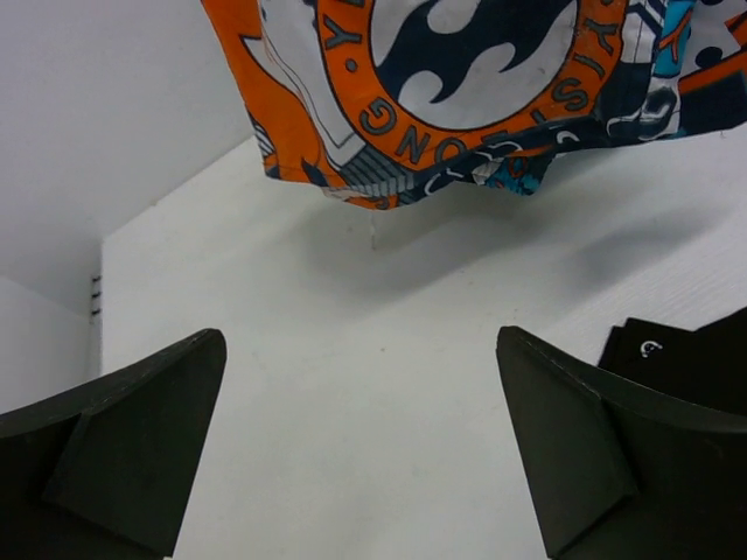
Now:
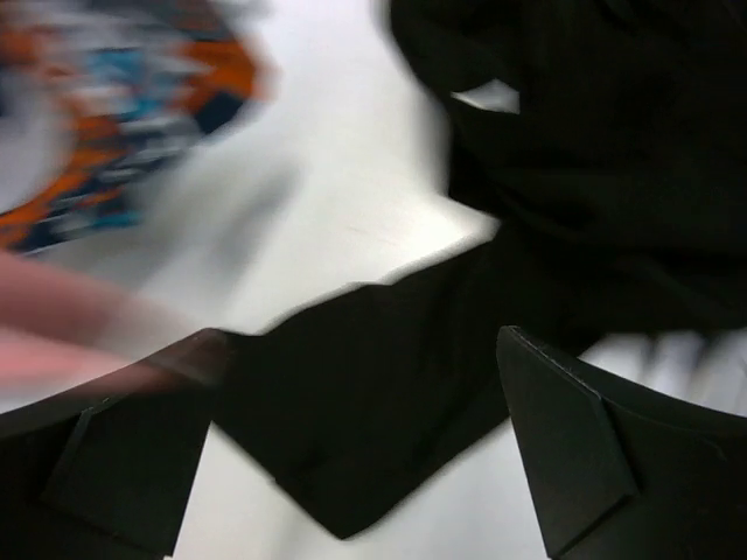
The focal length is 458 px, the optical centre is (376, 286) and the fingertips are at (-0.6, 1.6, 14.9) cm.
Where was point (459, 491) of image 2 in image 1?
out of view
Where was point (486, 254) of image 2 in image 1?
out of view
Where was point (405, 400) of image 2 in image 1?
out of view
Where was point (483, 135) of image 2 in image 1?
out of view
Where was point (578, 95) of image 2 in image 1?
out of view
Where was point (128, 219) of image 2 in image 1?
[523, 186]
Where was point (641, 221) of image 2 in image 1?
out of view
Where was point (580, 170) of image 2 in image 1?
out of view
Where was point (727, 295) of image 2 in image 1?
out of view
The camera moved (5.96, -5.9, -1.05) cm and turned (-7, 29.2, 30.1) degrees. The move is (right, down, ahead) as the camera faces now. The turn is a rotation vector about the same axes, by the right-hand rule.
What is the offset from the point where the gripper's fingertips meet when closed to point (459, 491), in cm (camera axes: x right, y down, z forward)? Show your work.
Same point in image 1: out of view, so can't triangulate
Estimated depth ≈ 28.3 cm
Right of the camera = (x - centre x) × depth / focal length = (459 - 376) × 28.3 / 458 = 5.1 cm
Down from the camera = (y - centre y) × depth / focal length = (491 - 286) × 28.3 / 458 = 12.7 cm
Offset = (right, down, depth) - fingertips = (5.1, 12.7, 28.3) - (-0.6, 1.6, 14.9) = (5.7, 11.1, 13.4) cm
Between the fingers? no
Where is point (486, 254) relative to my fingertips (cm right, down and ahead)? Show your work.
Same point in image 1: out of view, so can't triangulate
Estimated depth ≈ 30.2 cm
Right of the camera = (x - centre x) × depth / focal length = (486 - 376) × 30.2 / 458 = 7.3 cm
Down from the camera = (y - centre y) × depth / focal length = (254 - 286) × 30.2 / 458 = -2.1 cm
Offset = (right, down, depth) - fingertips = (7.3, -2.1, 30.2) - (-0.6, 1.6, 14.9) = (7.9, -3.7, 15.3) cm
Between the fingers? no
